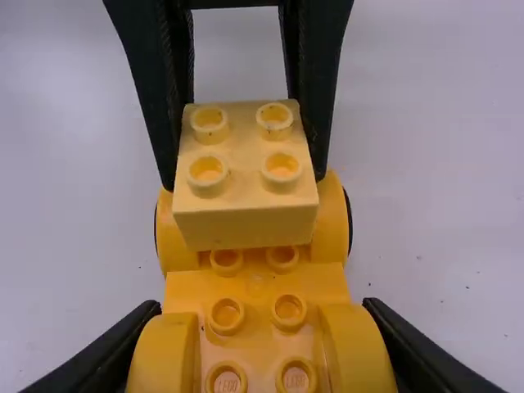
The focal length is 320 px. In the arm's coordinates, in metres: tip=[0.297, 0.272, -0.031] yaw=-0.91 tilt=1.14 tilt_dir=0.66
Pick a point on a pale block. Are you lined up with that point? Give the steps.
Pale block: pixel (246, 228)
Where the gripper would land if lowered straight down: (265, 317)
Gap right in the image ~ -0.005 m
Gap up in the image ~ 0.009 m
Image right, in the arm's axes = (cos(yaw), sin(yaw)) = (cos(-0.91), sin(-0.91)) = (0.614, -0.790)
Image up, in the arm's axes = (-sin(yaw), cos(yaw)) = (0.790, 0.614)
Move = gap right * image right + gap up * image up = -0.005 * (0.614, -0.790) + 0.009 * (0.790, 0.614) = (0.004, 0.009) m
New position = tip + move = (0.297, 0.272) + (0.004, 0.009) = (0.301, 0.281) m
Distance to move = sqrt(0.004**2 + 0.009**2) = 0.010 m
Lined up (within 0.02 m)? 0.010 < 0.02, so yes
